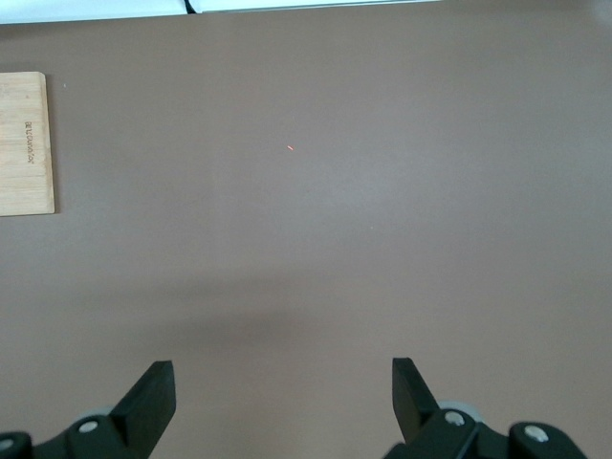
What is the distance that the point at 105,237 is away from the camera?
0.64 metres

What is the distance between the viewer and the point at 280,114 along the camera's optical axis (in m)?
0.63

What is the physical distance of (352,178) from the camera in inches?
25.00

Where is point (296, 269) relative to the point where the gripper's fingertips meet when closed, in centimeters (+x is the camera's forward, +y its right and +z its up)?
(47.4, -0.9, -0.6)

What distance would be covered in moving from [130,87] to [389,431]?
0.75 meters

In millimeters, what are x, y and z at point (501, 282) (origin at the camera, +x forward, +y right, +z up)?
(638, 335, -89)

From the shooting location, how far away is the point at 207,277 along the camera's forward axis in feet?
2.09

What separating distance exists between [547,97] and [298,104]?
1.409 feet

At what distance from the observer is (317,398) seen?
641 millimetres

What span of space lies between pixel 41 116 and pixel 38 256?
0.24m

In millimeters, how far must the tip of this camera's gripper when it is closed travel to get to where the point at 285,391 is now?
526

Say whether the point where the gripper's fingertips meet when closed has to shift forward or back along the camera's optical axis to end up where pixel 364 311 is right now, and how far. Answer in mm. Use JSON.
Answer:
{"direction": "forward", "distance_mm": 475}

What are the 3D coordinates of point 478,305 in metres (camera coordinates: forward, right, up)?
(0.639, 0.295, -0.129)

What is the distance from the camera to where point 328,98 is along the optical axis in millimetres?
632

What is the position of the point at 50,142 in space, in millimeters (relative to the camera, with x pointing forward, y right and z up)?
(631, -444, 152)

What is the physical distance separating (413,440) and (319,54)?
0.65 meters

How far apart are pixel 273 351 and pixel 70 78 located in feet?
1.93

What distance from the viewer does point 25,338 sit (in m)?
0.64

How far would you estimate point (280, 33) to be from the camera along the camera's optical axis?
0.63m

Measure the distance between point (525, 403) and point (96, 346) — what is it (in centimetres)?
75.7

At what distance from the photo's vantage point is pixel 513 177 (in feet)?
2.08

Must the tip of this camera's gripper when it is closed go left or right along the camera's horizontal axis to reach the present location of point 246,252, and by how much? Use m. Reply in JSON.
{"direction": "left", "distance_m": 0.096}
